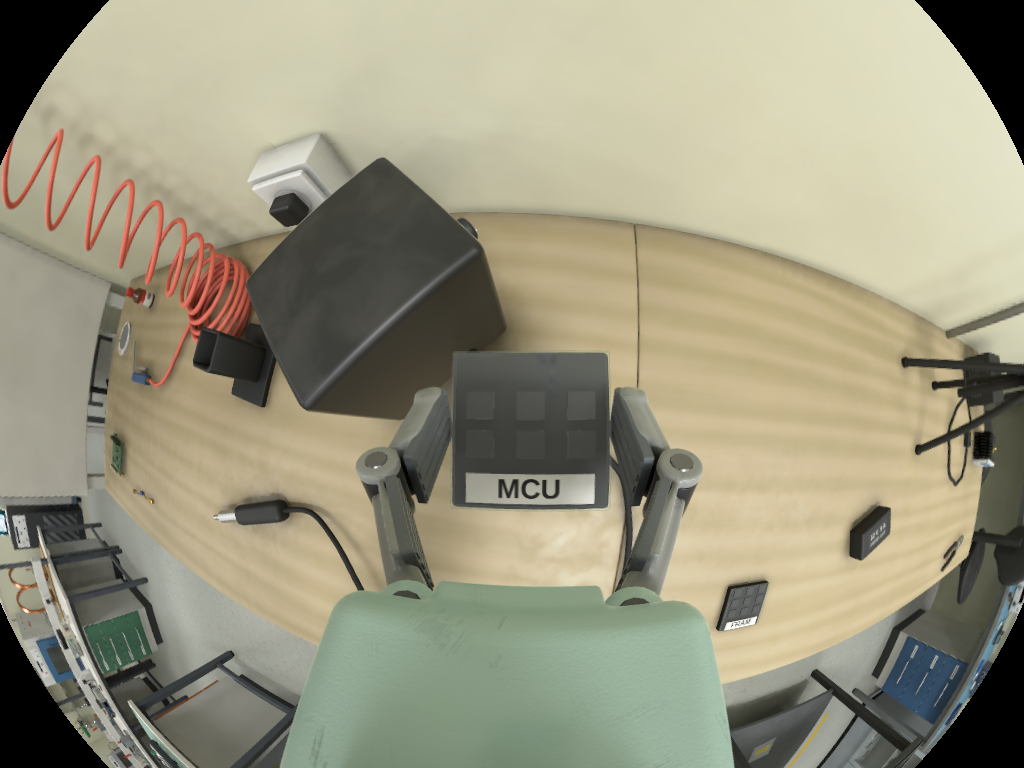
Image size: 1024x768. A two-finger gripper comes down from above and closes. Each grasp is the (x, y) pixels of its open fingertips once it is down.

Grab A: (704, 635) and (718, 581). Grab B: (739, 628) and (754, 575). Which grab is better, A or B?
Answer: B

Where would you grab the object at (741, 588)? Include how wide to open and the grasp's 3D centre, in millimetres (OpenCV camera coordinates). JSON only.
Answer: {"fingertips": [[717, 634], [737, 578]], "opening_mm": 90, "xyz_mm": [292, 302, 316]}

